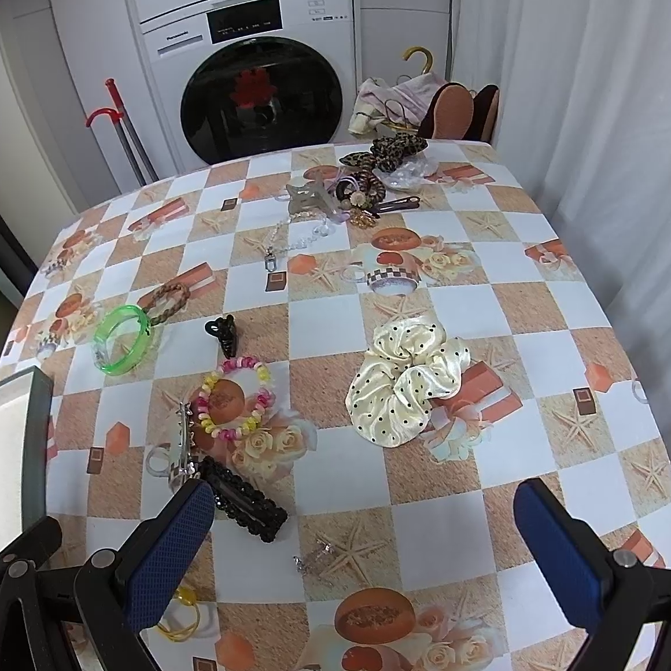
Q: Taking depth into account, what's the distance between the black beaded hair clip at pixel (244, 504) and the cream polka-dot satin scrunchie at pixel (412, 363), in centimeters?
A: around 16 cm
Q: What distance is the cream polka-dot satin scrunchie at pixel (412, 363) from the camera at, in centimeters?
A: around 26 cm
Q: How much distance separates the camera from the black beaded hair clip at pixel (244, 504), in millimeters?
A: around 230 mm
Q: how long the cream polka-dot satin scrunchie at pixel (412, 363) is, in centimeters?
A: around 10 cm
